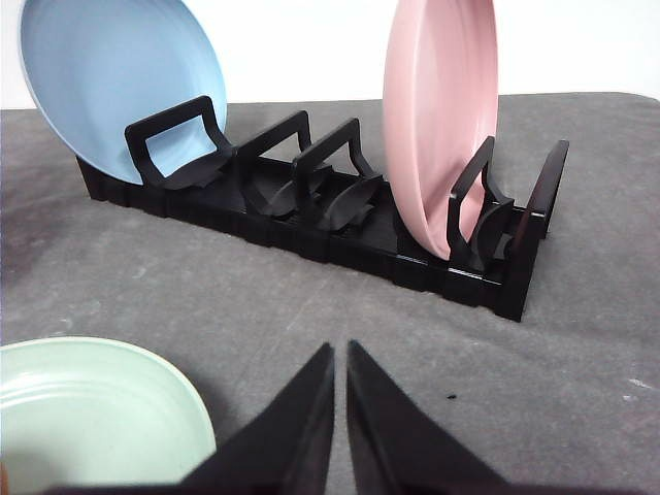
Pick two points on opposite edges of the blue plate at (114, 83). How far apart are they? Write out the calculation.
True size ≈ 18.8 cm
Opposite edges: (29, 92), (225, 92)
Size in the image = 225 - 29 = 196 px
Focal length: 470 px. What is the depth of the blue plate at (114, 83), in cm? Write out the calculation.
Distance = focal length · true size / size in the image = 470 · 18.8 / 196 = 45.1 cm
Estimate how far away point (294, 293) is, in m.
0.33
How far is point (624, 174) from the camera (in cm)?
46.4
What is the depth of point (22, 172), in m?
0.51
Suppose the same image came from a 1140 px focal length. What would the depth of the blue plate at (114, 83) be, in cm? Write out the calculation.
Distance = focal length · true size / size in the image = 1140 · 18.8 / 196 = 109.3 cm
